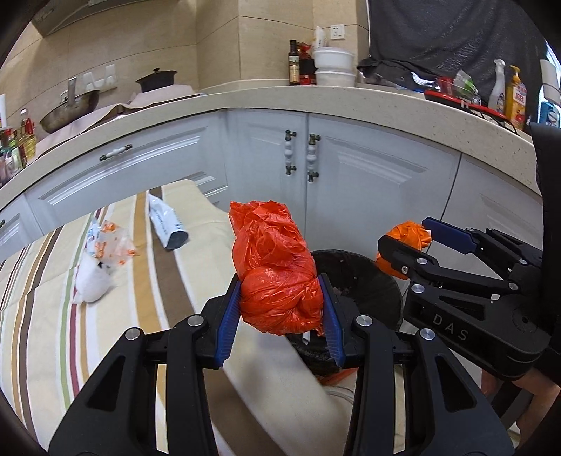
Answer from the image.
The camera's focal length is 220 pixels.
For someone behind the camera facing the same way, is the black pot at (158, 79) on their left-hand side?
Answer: Yes
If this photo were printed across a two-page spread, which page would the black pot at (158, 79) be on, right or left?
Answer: Left
